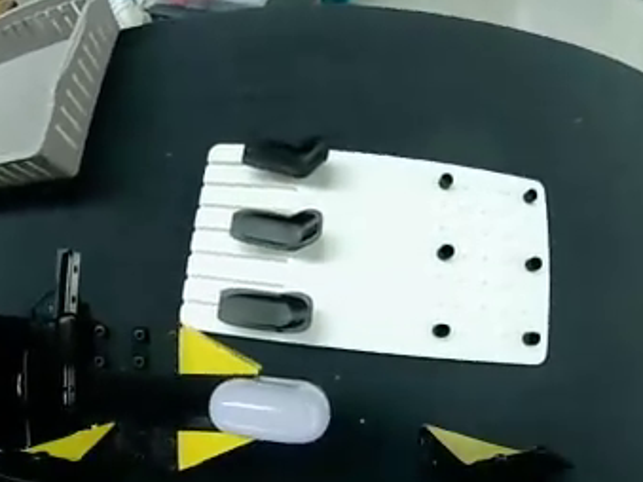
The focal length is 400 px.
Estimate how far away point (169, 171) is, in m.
0.35
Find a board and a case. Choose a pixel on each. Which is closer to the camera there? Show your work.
Board: at (416, 264), depth ≈ 29.6 cm
Case: at (268, 412), depth ≈ 15.0 cm
Comparison: 15.0 < 29.6
Closer to the camera: case
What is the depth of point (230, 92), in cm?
35.3
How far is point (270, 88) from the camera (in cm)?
34.8
